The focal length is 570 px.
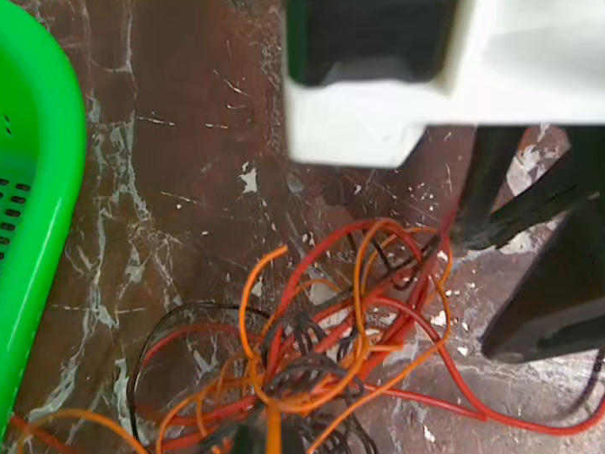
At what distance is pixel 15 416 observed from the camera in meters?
0.265

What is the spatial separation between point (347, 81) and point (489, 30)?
0.085ft

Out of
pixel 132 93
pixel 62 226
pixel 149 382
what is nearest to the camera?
pixel 62 226

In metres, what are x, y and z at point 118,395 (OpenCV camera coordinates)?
(-0.084, 0.069, 0.269)

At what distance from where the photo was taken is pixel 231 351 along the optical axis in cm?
27.3

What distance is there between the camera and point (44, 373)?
0.882 feet

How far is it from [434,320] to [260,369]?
3.28 inches

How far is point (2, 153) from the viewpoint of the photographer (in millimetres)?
279

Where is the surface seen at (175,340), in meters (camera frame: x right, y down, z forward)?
(-0.060, 0.047, 0.273)

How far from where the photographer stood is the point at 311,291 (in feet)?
0.915

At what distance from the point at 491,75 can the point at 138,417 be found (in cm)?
22.2

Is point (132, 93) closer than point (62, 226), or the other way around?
point (62, 226)

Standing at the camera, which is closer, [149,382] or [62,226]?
[62,226]

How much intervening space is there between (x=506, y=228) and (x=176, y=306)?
152 millimetres

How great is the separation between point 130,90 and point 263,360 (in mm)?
147

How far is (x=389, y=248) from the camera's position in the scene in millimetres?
284

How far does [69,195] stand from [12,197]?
0.369 ft

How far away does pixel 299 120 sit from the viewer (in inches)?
4.28

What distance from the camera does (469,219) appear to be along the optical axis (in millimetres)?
203

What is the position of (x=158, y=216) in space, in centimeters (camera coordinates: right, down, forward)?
(-7.3, -0.7, 28.3)

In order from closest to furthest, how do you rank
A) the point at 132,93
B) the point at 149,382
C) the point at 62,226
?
the point at 62,226, the point at 149,382, the point at 132,93

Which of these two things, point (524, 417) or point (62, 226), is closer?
point (62, 226)

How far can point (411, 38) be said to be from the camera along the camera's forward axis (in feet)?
0.320
